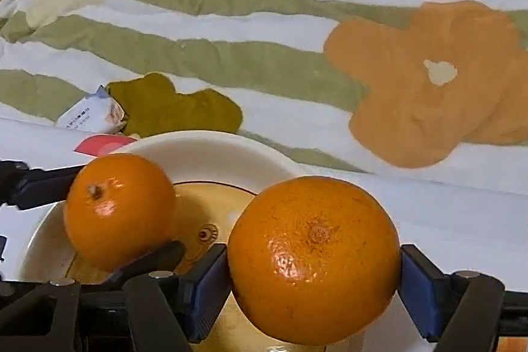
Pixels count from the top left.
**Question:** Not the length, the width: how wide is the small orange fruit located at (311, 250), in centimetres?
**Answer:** Approx. 5 centimetres

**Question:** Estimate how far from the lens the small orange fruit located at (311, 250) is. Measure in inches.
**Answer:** Approx. 5 inches

